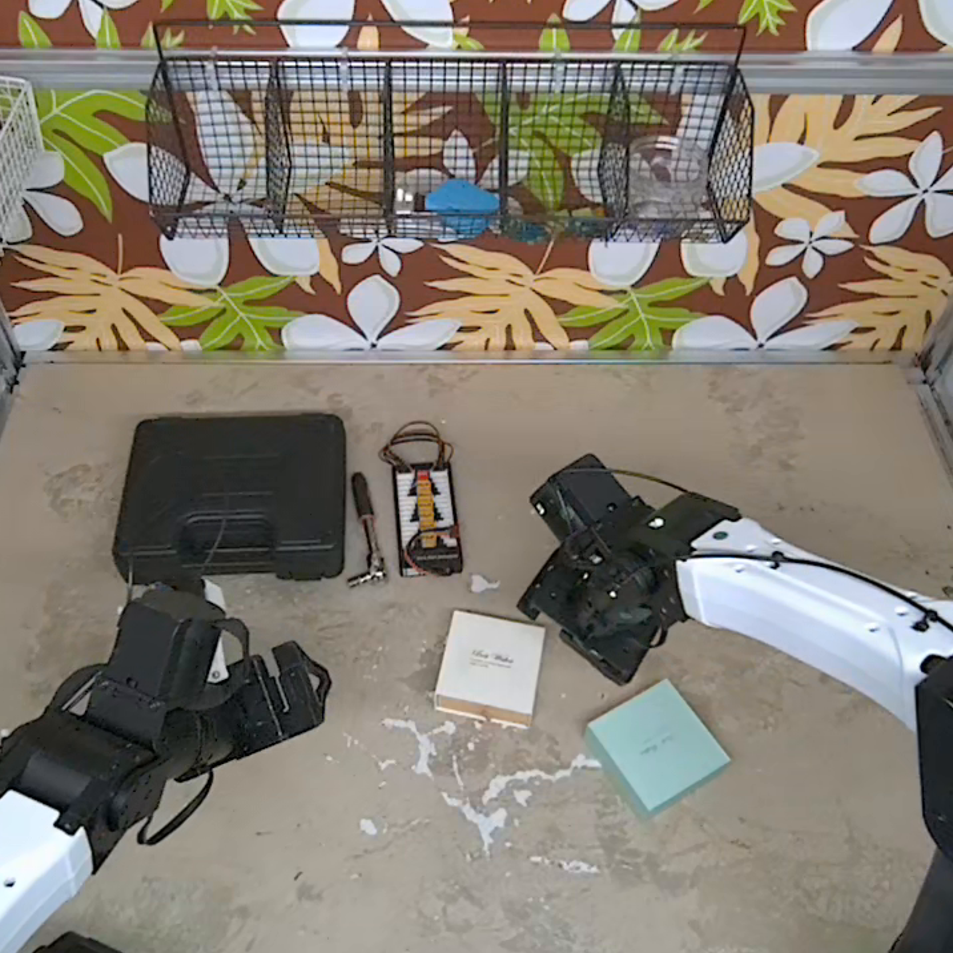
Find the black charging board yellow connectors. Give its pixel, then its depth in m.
(429, 542), 1.040 m
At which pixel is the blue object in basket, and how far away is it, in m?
(463, 204), 0.966 m
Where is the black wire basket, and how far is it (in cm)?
(276, 133), 98.6 cm
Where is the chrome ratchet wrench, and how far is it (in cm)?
(364, 505), 107.9 cm
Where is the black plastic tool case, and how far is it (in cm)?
(216, 494), 103.3 cm
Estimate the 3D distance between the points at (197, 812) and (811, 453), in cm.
81.4
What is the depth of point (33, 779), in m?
0.545
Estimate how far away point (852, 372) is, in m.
1.241
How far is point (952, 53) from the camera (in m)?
0.956
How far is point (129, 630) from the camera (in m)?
0.609
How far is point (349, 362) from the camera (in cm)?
124.5
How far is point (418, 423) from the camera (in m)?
1.144
